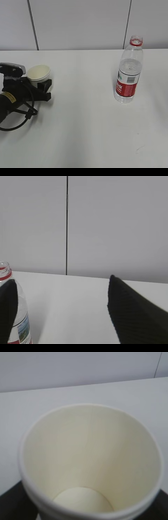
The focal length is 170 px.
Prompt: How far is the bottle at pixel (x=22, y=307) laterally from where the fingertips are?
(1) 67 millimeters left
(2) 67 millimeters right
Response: 1

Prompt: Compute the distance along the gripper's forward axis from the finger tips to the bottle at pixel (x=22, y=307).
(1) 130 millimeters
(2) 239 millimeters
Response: 1

